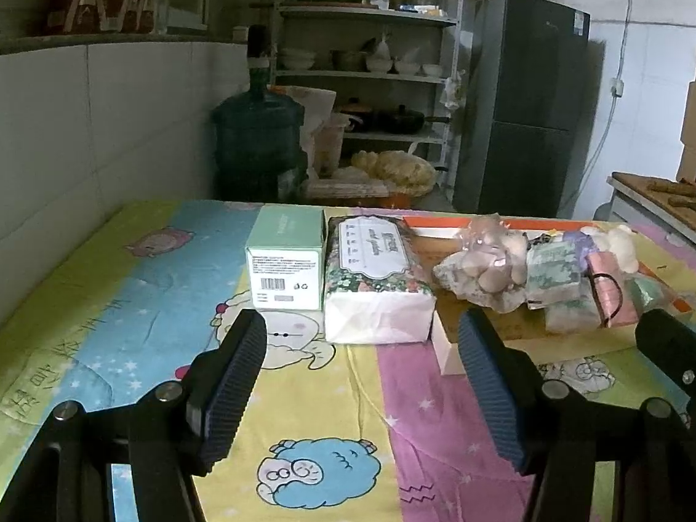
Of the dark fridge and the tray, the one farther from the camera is the dark fridge.
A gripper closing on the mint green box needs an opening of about 0.065 meters.
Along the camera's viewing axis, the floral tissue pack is 0.292 meters out.
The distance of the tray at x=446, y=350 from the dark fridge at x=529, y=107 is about 1.938 meters.
